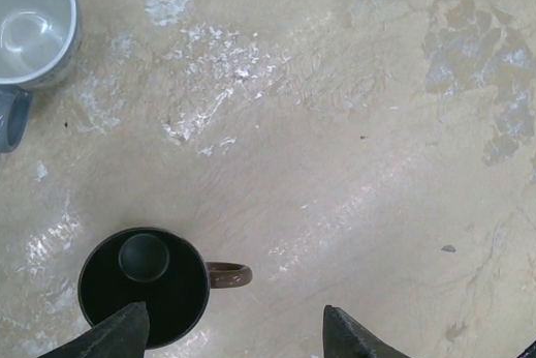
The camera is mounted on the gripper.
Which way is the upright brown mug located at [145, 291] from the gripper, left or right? Left
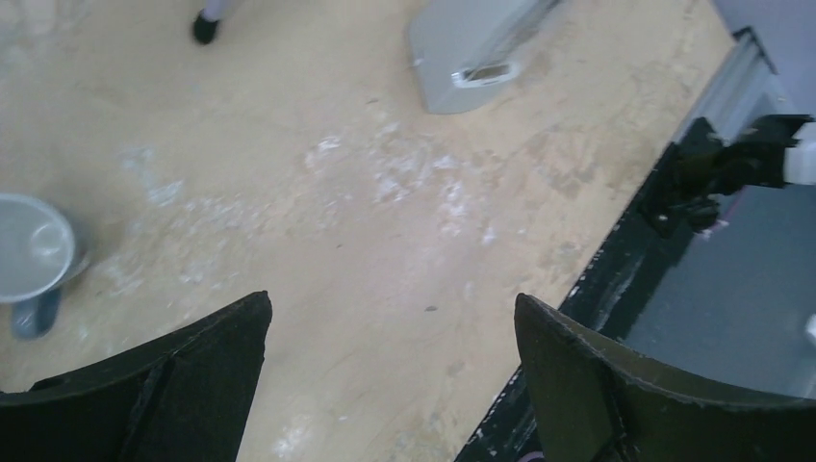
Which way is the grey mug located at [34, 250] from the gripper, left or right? Left
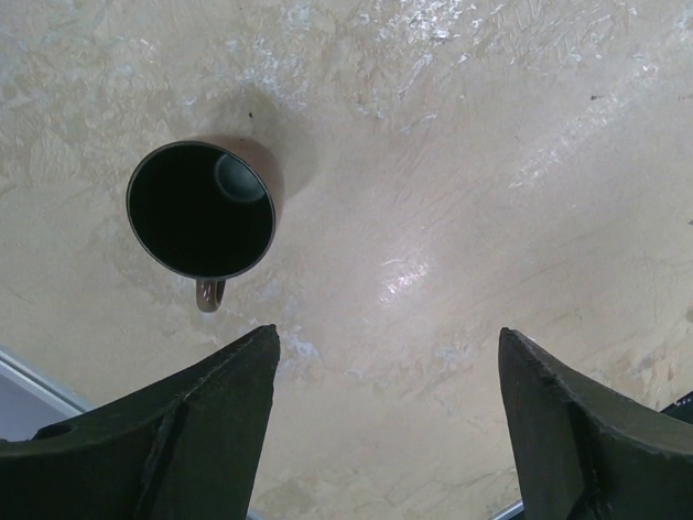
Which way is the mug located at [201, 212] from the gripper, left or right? Left
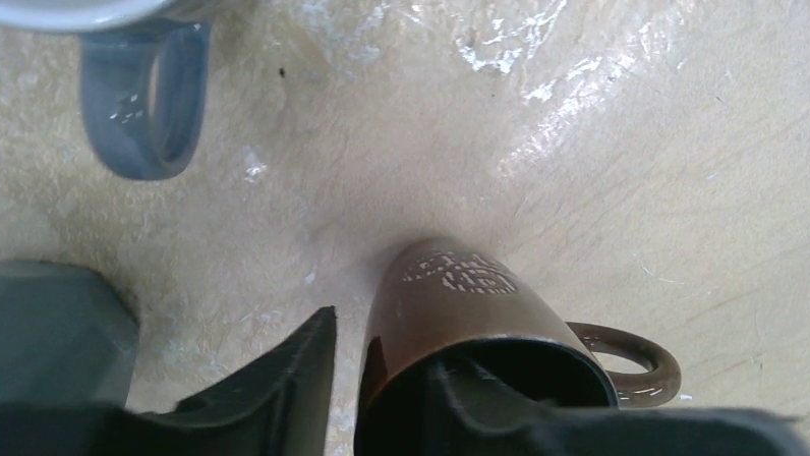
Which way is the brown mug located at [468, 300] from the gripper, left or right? Right
